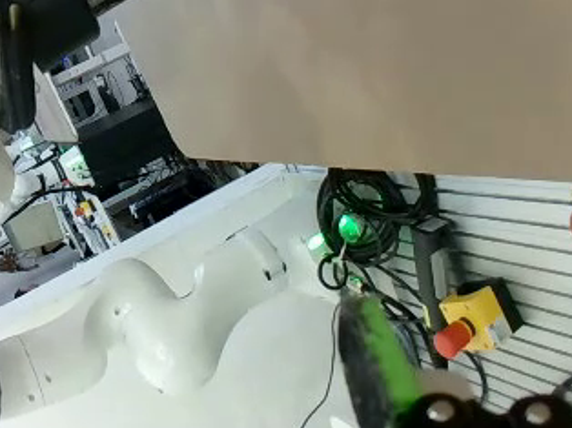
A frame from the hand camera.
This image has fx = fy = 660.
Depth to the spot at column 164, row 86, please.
99.9 centimetres

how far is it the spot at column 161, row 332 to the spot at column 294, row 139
31.8 centimetres

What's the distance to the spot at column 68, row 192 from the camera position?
324.7 centimetres

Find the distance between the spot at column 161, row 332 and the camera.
85.2 centimetres

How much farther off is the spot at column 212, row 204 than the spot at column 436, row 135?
155.4 centimetres

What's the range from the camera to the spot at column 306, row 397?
200.9 centimetres

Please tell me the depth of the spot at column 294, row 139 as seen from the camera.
73.3 centimetres

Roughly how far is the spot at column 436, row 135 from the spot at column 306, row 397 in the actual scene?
160.7 centimetres

